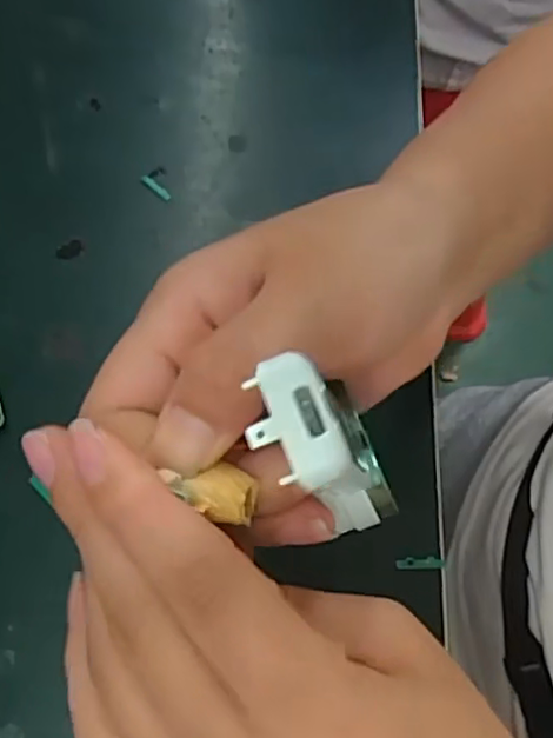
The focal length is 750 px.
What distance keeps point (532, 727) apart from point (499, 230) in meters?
0.23

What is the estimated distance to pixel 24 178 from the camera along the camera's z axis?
36.3cm

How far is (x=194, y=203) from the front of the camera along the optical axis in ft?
1.18

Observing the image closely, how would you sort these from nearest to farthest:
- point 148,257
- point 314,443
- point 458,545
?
point 314,443, point 148,257, point 458,545

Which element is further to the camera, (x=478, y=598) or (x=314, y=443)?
(x=478, y=598)

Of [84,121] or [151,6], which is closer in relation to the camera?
[84,121]

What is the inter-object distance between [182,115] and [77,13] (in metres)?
0.10

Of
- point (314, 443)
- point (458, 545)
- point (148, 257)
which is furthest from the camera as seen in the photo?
point (458, 545)

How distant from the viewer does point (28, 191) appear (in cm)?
36.0

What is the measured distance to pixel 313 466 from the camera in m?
0.13

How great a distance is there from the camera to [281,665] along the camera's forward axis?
135 millimetres

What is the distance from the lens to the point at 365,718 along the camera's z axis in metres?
0.13

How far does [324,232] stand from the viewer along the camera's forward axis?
18.1cm

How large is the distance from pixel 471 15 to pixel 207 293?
621 millimetres

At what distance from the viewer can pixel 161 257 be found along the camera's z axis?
1.143 feet

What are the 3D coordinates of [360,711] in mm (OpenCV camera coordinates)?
(15, 62, 134)

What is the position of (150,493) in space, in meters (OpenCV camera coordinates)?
(-0.025, 0.025, 0.147)

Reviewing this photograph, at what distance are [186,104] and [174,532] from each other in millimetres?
298

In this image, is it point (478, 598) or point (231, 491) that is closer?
point (231, 491)

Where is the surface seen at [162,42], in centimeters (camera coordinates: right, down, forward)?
(-6.1, -17.4, 40.7)

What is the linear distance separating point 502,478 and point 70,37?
1.095 ft

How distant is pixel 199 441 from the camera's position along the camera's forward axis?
0.16m

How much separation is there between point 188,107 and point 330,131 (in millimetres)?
73
